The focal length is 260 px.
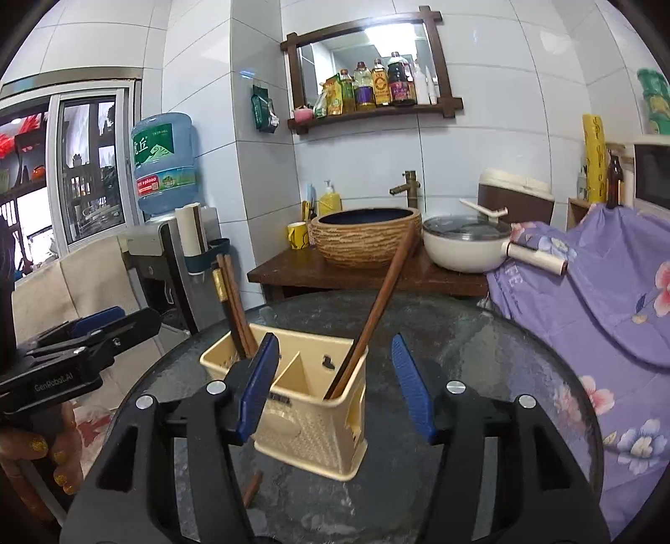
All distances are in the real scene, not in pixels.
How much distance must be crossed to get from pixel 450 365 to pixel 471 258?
35.7cm

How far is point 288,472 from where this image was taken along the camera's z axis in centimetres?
22.9

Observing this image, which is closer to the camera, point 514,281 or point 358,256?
point 514,281

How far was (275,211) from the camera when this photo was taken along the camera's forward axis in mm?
1064

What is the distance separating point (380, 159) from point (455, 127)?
0.368m

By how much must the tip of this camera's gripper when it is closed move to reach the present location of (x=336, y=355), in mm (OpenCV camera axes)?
(1, 42, 99)

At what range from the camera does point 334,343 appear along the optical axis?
0.737ft

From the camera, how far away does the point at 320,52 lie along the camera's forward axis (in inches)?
36.39

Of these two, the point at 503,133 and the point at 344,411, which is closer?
the point at 344,411

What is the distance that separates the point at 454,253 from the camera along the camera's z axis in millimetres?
640

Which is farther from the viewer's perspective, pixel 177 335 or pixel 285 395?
pixel 177 335

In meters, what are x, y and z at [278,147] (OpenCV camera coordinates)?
(-0.252, -0.550, 1.041)

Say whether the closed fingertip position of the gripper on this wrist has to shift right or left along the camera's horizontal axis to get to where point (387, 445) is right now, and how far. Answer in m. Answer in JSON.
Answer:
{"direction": "right", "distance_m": 0.062}

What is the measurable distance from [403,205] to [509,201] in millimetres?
482

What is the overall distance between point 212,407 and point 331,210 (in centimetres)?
110.5

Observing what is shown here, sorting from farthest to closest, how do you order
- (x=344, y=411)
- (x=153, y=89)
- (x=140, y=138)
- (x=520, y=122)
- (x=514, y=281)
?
(x=153, y=89), (x=520, y=122), (x=140, y=138), (x=514, y=281), (x=344, y=411)

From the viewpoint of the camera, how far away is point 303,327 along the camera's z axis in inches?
21.22

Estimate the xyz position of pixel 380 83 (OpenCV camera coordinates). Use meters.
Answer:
(0.184, -0.750, 0.826)

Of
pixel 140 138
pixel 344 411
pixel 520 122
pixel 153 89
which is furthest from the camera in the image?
pixel 153 89

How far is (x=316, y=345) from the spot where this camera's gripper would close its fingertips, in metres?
0.110

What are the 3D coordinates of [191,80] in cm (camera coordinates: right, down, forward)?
(-62.4, -83.0, 76.2)

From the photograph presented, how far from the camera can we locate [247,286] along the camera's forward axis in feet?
3.362

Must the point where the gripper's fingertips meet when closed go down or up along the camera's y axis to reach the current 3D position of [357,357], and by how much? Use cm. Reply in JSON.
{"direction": "down", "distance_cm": 3.3}

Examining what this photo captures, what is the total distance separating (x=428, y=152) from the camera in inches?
37.33

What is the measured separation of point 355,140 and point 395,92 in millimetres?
304

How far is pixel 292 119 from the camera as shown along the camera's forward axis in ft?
3.406

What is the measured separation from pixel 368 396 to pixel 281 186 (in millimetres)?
971
